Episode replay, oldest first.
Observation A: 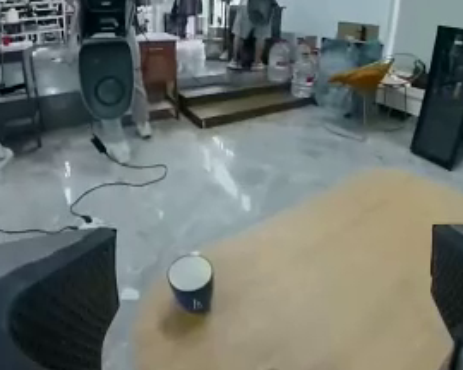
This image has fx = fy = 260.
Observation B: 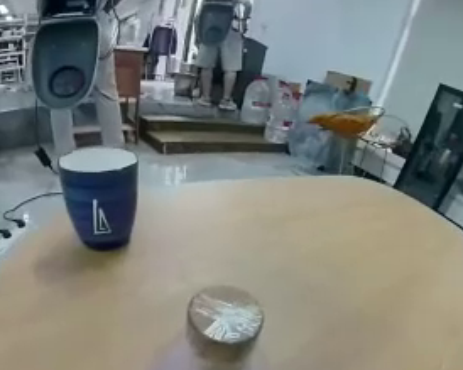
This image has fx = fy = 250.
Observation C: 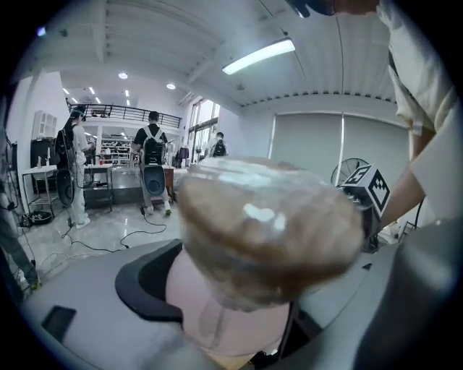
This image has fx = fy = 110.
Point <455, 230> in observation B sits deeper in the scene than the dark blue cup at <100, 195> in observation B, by 1.2 ft.
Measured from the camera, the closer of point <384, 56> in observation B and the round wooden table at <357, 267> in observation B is the round wooden table at <357, 267> in observation B.
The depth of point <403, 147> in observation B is 8.2 ft.
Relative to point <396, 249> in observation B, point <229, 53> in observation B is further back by 8.5 ft.
